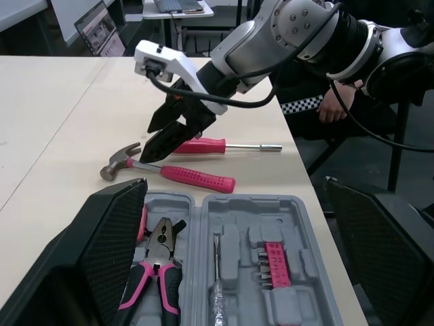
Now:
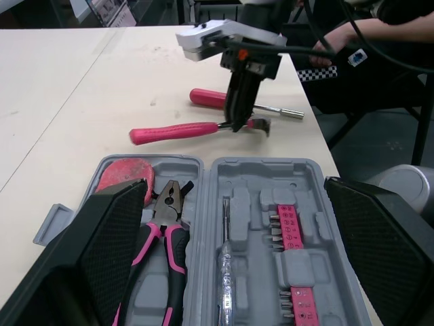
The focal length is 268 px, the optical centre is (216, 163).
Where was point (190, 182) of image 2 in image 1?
[182, 221]
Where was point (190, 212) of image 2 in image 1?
[182, 251]
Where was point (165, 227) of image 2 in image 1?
[158, 266]
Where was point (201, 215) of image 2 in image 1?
[193, 253]
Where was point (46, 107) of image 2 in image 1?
[36, 138]
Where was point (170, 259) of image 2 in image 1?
[163, 299]
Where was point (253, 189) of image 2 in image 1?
[242, 226]
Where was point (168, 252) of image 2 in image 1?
[161, 293]
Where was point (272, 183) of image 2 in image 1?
[260, 220]
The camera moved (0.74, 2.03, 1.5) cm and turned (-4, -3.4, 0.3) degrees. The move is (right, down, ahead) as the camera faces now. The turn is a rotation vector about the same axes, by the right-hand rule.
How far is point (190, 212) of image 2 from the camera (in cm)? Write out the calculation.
In image 1: (182, 251)
Lens distortion: small
With the camera's turn undone = (182, 251) rotated by (4, 3.4, -0.3) degrees = (199, 230)
Disparity in y = 230 - 212 = 18 px
Pixels from centre = 230 - 163 = 67 px
Depth = (focal length * move down - pixels from centre * move ahead) / disparity = (268 * 2.03 - 67 * 1.5) / 18 = (544.04 - 100.5) / 18 = 443.54 / 18 = 24.6 cm
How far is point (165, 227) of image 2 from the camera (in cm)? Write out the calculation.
In image 1: (158, 266)
Lens distortion: small
With the camera's turn undone = (158, 266) rotated by (4, 3.4, -0.3) degrees = (176, 244)
Disparity in y = 244 - 227 = 17 px
Pixels from centre = 244 - 163 = 81 px
Depth = (focal length * move down - pixels from centre * move ahead) / disparity = (268 * 2.03 - 81 * 1.5) / 17 = (544.04 - 121.5) / 17 = 422.54 / 17 = 24.9 cm
